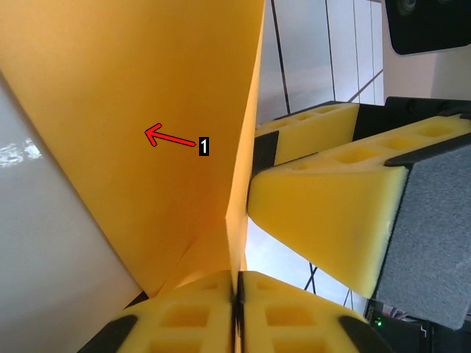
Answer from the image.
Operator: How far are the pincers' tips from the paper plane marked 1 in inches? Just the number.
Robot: 2.2
